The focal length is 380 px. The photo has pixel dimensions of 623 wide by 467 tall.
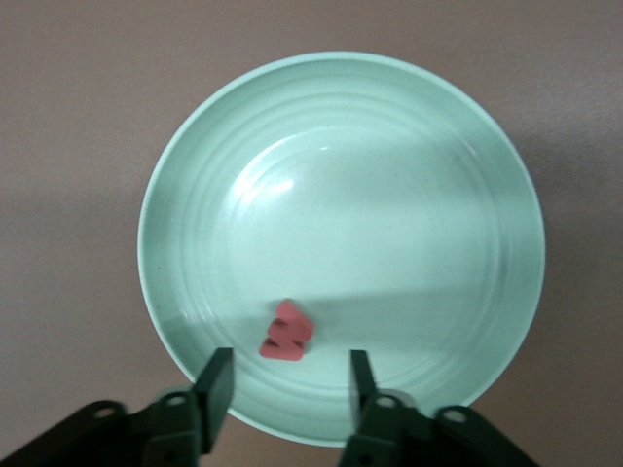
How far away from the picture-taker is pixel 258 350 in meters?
0.22

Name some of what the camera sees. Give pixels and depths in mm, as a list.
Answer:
- green plate [409,194]: 196 mm

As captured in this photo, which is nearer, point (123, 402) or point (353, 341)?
point (353, 341)

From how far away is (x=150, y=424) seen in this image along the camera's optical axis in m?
0.11

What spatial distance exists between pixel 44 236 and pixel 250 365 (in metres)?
0.15

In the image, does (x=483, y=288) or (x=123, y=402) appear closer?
(x=483, y=288)

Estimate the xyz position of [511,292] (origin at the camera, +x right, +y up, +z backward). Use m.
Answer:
(0.097, -0.027, -0.185)

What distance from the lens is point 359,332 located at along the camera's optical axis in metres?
0.21

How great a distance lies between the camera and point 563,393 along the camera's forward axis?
0.21m

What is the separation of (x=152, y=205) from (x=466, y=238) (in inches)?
6.35

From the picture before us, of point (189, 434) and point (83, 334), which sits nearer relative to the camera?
point (189, 434)

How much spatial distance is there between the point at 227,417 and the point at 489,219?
0.638 feet

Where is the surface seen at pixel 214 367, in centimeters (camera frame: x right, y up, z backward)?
(-3.7, -4.9, -14.1)

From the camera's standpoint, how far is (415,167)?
19.2cm

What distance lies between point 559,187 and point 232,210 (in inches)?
6.79

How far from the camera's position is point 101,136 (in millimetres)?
210

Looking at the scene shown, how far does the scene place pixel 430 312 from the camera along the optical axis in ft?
0.67

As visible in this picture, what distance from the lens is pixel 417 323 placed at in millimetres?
207
